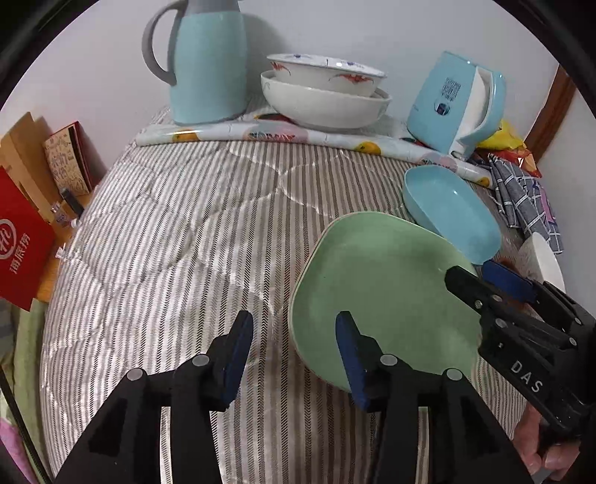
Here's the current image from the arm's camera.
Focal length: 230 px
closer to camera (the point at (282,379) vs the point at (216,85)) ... the point at (282,379)
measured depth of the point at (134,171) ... 9.1 inches
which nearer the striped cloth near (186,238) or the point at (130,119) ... the striped cloth near (186,238)
